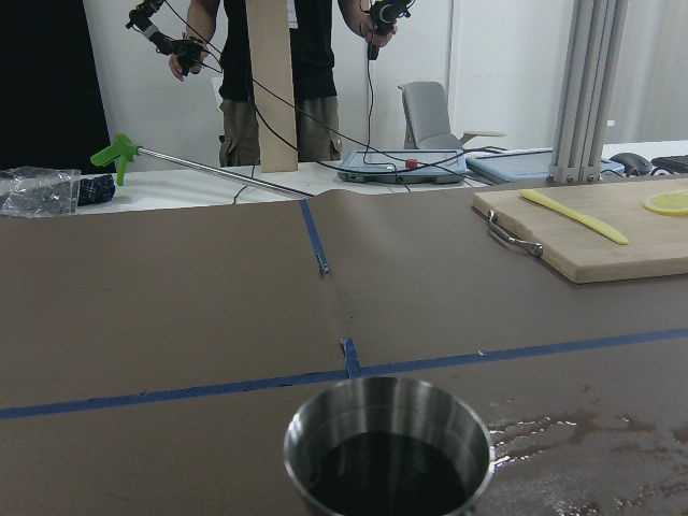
Input: Please estimate how far the surface at (350, 292) lies from the surface at (501, 245). Tell me briefly.
Output: I'd say 18.6 cm.
Input: Figure out the depth difference between the surface at (501, 245) and the closer surface at (53, 330)
Tell me briefly.
Output: It's 13.0 cm deeper.
Input: How far away from the viewer does the surface at (184, 475) sit? Tell me briefly.
Output: Approximately 26.0 cm.
